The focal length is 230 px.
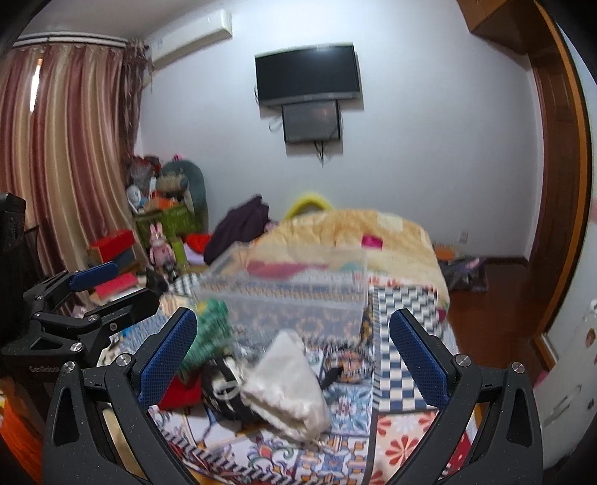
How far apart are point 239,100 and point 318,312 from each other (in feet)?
5.898

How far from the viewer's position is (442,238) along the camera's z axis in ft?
5.161

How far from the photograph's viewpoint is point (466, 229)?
1.483 metres

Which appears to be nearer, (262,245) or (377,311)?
(377,311)

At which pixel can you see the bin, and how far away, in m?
[291, 291], 0.424 m

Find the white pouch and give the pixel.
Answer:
(287,381)

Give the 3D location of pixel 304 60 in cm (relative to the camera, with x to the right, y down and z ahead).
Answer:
(8.9, -130.9, 122.5)

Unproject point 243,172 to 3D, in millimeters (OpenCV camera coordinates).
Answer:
(-390, -597, 1753)

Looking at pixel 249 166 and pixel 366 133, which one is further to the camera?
pixel 249 166

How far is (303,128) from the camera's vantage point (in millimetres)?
1444

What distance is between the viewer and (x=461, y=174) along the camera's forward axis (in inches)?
52.45

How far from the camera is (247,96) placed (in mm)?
1486

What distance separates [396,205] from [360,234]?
0.899 metres

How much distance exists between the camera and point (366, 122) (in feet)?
4.551

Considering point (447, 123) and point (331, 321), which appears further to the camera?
point (447, 123)

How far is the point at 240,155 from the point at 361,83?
107.8 centimetres

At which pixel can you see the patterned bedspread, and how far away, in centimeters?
[387,378], 23.2 centimeters

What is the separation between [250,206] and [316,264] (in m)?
0.824

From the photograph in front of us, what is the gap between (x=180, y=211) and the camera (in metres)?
1.670

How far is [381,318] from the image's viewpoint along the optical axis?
331mm
